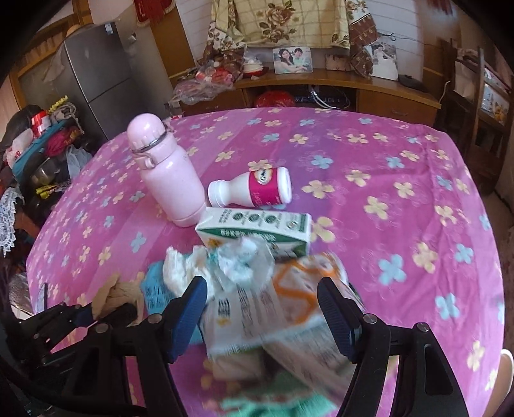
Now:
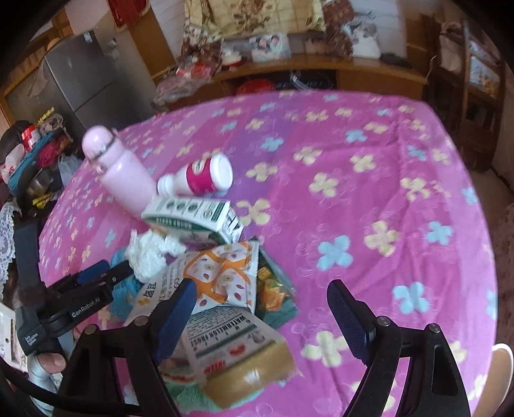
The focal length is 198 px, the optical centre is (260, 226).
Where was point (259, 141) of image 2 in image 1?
[308, 157]
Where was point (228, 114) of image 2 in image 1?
[267, 124]
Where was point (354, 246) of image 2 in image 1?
[406, 264]
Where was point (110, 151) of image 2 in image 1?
[161, 145]
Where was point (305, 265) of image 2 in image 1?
[369, 280]
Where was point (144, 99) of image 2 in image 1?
[158, 99]
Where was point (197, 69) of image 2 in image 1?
[218, 74]
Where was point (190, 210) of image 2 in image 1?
[268, 221]
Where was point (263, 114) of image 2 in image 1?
[305, 129]
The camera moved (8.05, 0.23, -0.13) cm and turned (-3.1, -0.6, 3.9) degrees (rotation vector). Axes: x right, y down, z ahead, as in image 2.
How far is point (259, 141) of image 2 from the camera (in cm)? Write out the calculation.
Match in image 1: (308, 157)
Lens distortion: too large to triangulate
Estimated depth ≈ 32.1 cm
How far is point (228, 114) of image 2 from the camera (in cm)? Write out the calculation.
Match in image 1: (267, 124)
Lens distortion: too large to triangulate
Estimated depth ≈ 42.4 cm
